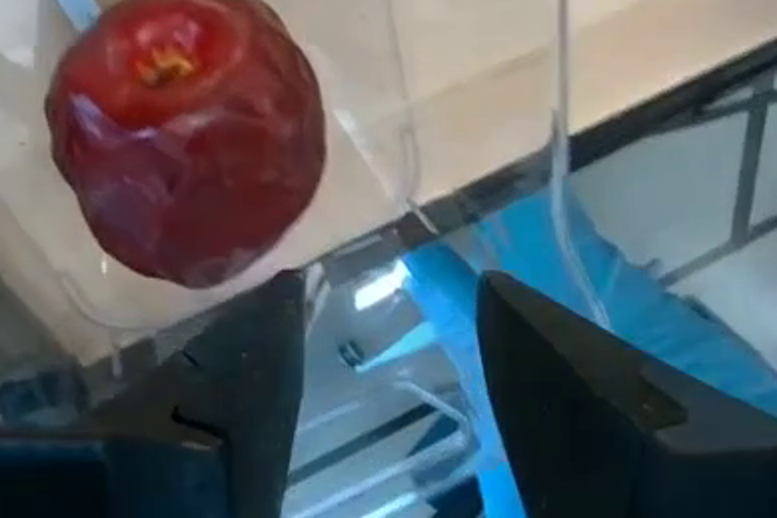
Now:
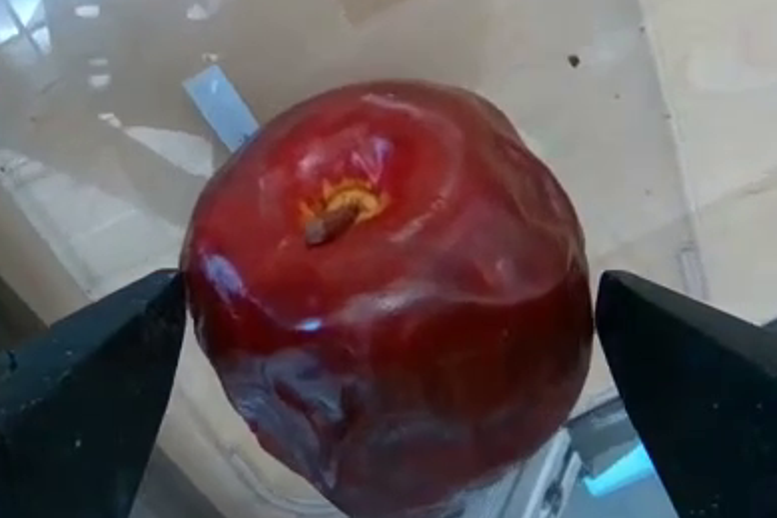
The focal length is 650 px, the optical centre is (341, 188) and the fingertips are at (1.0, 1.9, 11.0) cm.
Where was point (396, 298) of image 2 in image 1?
[203, 118]
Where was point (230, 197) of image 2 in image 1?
[87, 57]
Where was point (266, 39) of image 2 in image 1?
out of view
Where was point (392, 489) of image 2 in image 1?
[194, 244]
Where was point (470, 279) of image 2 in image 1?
[247, 109]
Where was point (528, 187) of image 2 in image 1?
[287, 60]
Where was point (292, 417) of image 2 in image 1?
[133, 192]
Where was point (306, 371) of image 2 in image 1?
[145, 160]
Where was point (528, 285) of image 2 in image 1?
[282, 114]
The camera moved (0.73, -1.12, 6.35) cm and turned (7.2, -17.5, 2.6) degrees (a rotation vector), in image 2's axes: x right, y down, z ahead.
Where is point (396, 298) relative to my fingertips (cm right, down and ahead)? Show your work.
In image 1: (203, 118)
Lens distortion: small
Corrected for the turn = (203, 118) rotated by (-7.2, 17.5, -2.6) degrees = (403, 203)
Shift in y = 203 − 298 = -95 px
Pixels from centre = 203 − 188 = 15 px
Depth = (focal length × move down − pixels from centre × move ahead) ÷ shift = (650 × (-1.12) − 15 × 6.35) ÷ (-95) = (-728 − 95.25) ÷ (-95) = -823.25 ÷ (-95) = 8.7 cm
Right of the camera = (x − centre x) × depth ÷ focal length = (396 − 341) × 8.7 ÷ 650 = 0.7 cm
Down from the camera = (y − centre y) × depth ÷ focal length = (298 − 188) × 8.7 ÷ 650 = 1.5 cm
Offset = (right, down, depth) − fingertips = (0.7, 1.5, 8.7) − (1.0, 1.9, 11.0) = (-0.3, -0.4, -2.3) cm
Between the fingers? maybe
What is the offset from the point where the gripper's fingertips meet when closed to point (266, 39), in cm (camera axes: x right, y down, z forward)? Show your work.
In image 1: out of view, so can't triangulate
Depth ≈ 14.2 cm
Right of the camera = (x − centre x) × depth ÷ focal length = (266 − 341) × 14.2 ÷ 650 = -1.6 cm
Down from the camera = (y − centre y) × depth ÷ focal length = (39 − 188) × 14.2 ÷ 650 = -3.3 cm
Offset = (right, down, depth) − fingertips = (-1.6, -3.3, 14.2) − (1.0, 1.9, 11.0) = (-2.6, -5.2, 3.2) cm
Between the fingers? no
